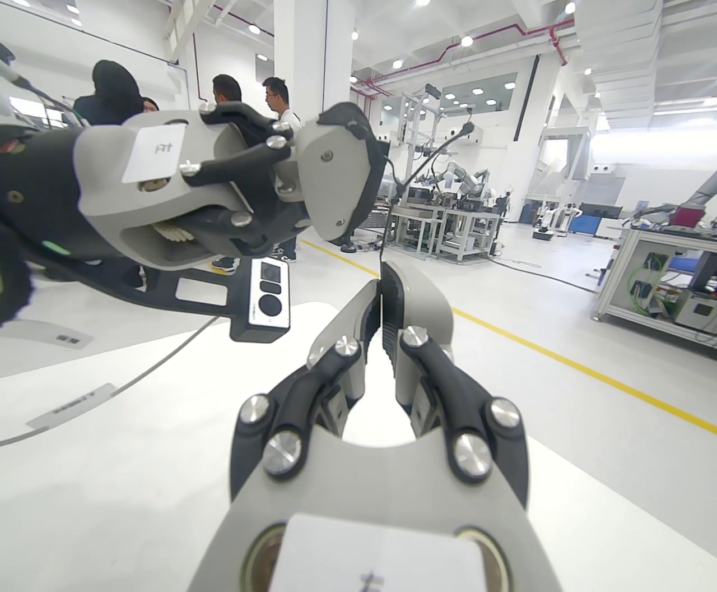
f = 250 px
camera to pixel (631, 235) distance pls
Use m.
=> 2.29
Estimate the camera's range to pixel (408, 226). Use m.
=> 4.71
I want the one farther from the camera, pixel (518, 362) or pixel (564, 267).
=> pixel (564, 267)
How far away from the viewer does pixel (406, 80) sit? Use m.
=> 7.09
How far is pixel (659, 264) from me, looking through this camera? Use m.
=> 2.24
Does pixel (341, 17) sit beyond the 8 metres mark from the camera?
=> No
